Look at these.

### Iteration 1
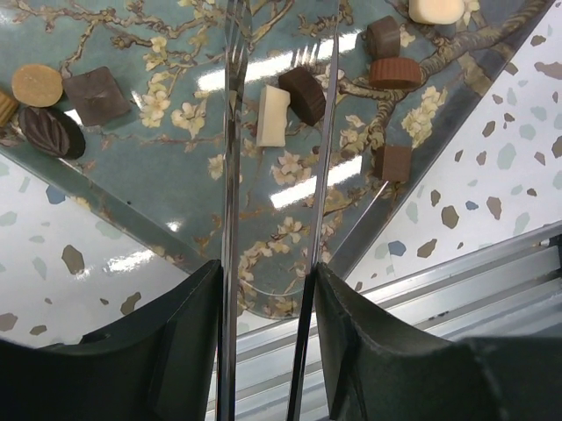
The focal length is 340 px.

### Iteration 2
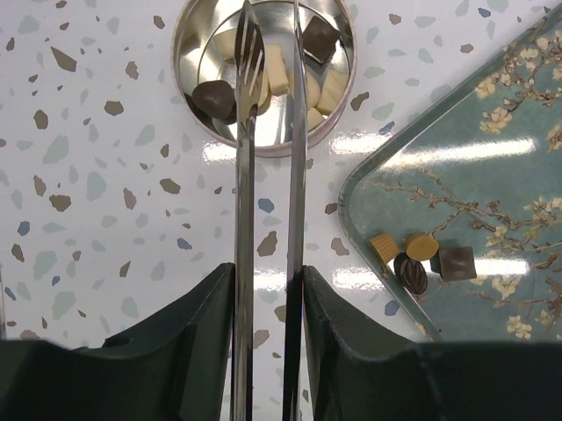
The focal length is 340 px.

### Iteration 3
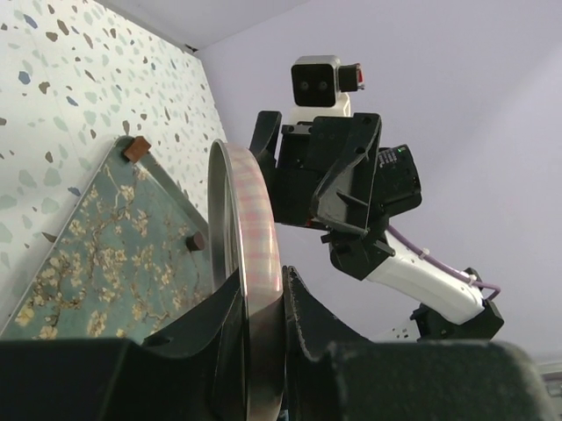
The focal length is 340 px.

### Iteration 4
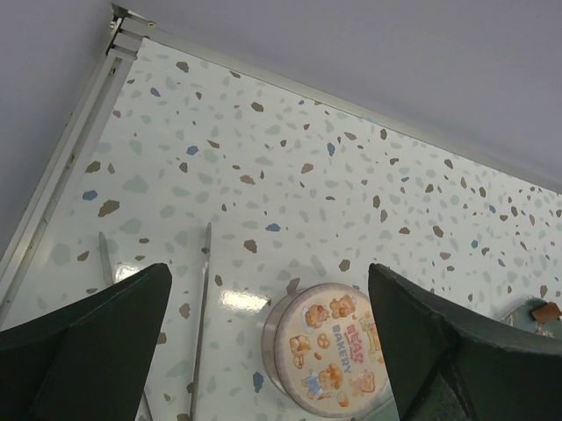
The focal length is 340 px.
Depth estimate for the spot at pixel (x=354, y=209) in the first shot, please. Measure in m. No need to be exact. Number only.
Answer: 0.25
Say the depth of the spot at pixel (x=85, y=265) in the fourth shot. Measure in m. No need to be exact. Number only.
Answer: 0.37
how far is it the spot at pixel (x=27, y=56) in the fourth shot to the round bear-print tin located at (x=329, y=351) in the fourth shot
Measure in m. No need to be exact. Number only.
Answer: 0.41
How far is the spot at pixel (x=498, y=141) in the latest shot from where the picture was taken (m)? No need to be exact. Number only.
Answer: 0.58
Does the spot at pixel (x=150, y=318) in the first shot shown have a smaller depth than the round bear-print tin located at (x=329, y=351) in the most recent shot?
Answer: Yes
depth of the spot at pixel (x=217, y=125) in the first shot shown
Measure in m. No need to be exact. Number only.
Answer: 0.22
